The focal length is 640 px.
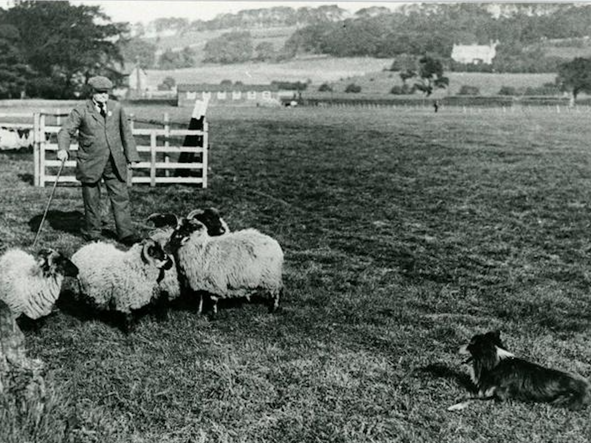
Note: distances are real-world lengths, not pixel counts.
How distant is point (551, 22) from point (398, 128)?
2039 centimetres

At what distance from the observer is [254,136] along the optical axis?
1161 inches

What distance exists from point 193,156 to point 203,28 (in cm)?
1664

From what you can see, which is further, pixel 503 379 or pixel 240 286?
pixel 240 286

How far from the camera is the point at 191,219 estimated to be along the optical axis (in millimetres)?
7349

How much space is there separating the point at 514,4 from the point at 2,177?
40.5ft

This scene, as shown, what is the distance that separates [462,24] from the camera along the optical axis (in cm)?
6447

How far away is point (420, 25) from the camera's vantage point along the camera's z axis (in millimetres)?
65074

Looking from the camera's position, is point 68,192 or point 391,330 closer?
point 391,330

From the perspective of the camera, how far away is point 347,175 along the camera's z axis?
17719 mm

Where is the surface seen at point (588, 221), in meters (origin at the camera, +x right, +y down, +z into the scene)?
(5.92, 0.00, 12.99)

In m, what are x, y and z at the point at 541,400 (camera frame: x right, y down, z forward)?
(1.96, 1.42, 5.11)

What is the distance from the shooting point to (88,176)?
9.21 m

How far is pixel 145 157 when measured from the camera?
21249mm

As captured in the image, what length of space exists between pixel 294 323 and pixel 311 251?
3.16m

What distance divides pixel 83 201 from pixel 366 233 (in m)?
5.05

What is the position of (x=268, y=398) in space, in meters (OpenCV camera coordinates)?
(-0.22, 1.44, 5.18)

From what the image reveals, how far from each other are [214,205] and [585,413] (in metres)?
8.97

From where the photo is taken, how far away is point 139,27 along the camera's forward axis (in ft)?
52.4

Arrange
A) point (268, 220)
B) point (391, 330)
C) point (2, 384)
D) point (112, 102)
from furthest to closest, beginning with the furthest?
point (268, 220) → point (112, 102) → point (391, 330) → point (2, 384)

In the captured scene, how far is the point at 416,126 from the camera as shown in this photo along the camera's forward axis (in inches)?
1469

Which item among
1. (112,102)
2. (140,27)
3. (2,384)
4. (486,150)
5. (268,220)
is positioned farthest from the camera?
(486,150)

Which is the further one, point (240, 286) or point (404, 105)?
point (404, 105)
